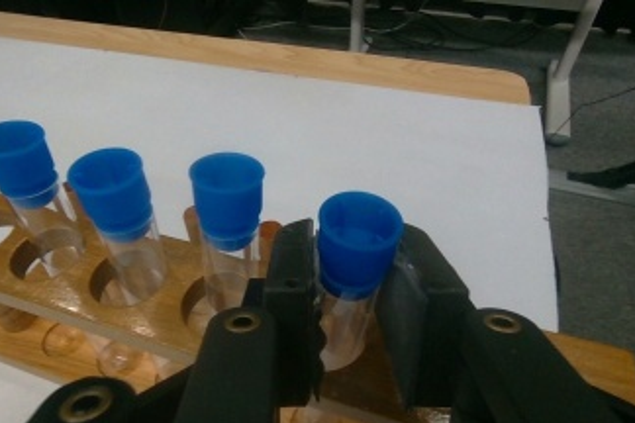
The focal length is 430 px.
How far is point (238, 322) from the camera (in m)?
0.071
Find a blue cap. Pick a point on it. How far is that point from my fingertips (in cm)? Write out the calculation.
Where the fingertips would meet: pixel (338, 259), depth ≈ 11.2 cm
Blue cap: pixel (361, 222), depth ≈ 8.6 cm
Forward = object depth − fingertip depth = 8.6 − 11.2 = -2.6 cm
Right of the fingertips ≈ 0.3 cm
Down from the fingertips ≈ -0.9 cm
Straight-line distance = √(forward² + right² + down²) = √((-2.6)² + 0.3² + (-0.9)²) = 2.8 cm
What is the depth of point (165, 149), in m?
0.309
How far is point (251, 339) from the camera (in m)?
0.065
